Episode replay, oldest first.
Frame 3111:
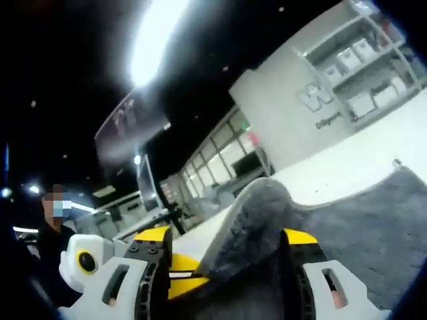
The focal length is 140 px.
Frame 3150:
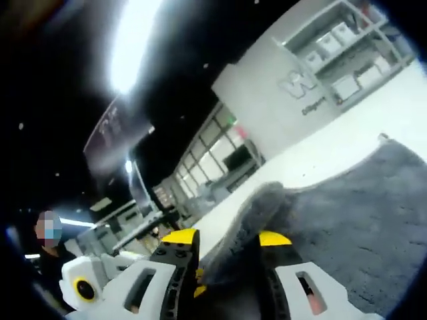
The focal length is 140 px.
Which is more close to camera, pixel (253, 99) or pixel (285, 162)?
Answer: Pixel (285, 162).
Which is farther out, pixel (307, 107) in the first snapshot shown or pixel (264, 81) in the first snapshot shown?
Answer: Pixel (264, 81) in the first snapshot shown.
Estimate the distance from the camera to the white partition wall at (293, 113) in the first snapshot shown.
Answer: 222 cm.
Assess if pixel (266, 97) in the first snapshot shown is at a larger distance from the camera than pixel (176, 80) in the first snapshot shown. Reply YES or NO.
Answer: YES.
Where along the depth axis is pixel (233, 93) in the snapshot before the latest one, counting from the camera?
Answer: 292 cm.
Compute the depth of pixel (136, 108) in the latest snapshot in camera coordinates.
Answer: 53 cm.
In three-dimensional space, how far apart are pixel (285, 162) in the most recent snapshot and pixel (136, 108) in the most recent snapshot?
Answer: 74 cm.
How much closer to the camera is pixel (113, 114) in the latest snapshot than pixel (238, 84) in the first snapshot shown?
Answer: 220 cm.
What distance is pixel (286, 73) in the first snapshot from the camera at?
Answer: 202 cm.
